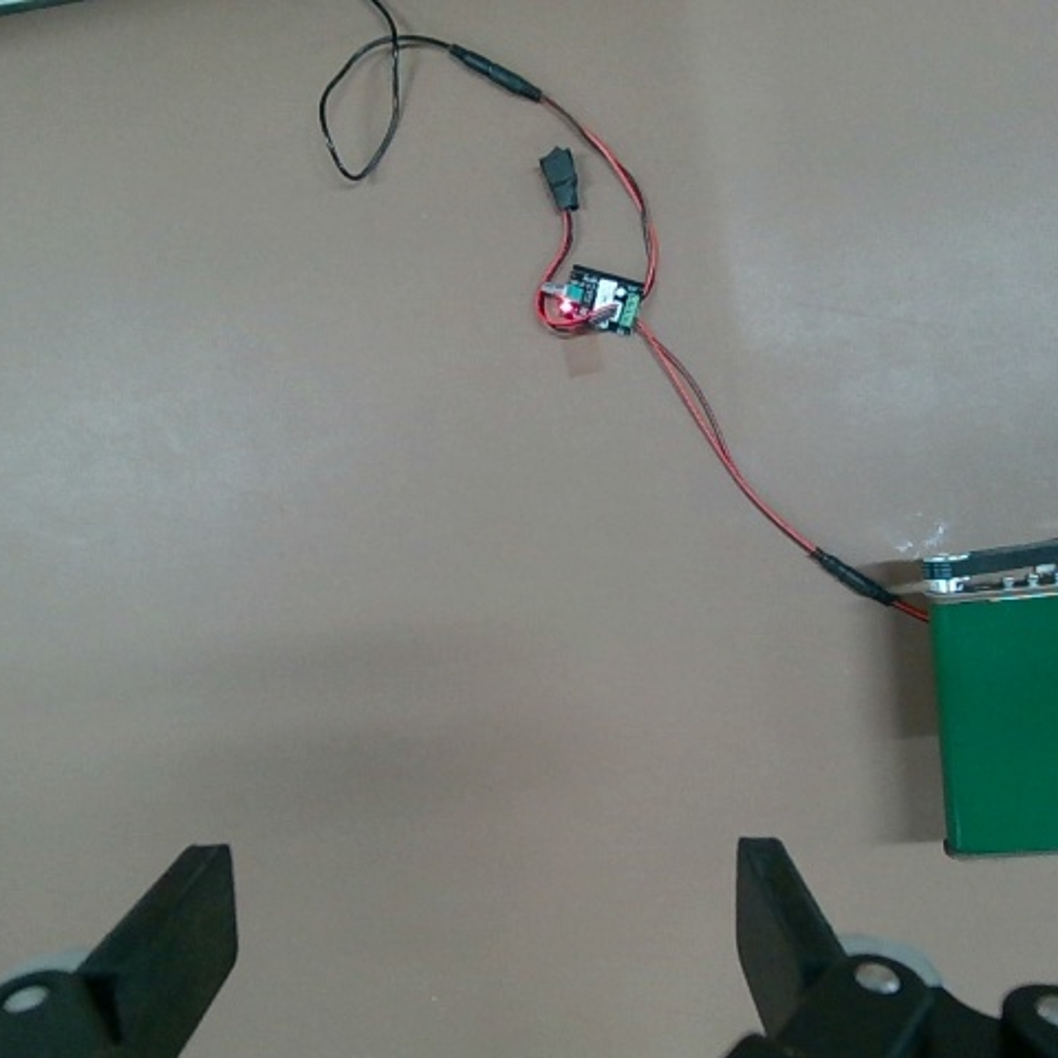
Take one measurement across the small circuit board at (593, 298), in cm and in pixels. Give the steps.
Actual size ~ 5.0 cm
Endpoints: (564, 290), (638, 311)
Size in pixels = sqrt((638 - 564)**2 + (311 - 290)**2) = 77 px
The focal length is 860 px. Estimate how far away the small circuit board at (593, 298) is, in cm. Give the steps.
Distance = focal length * actual size / size in pixels = 860 * 5.0 / 77 = 55.8 cm
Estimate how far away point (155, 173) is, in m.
0.59
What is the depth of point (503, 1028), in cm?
61.1
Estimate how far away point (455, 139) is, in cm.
56.7
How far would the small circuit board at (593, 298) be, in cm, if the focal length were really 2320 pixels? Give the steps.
Distance = focal length * actual size / size in pixels = 2320 * 5.0 / 77 = 150.6 cm
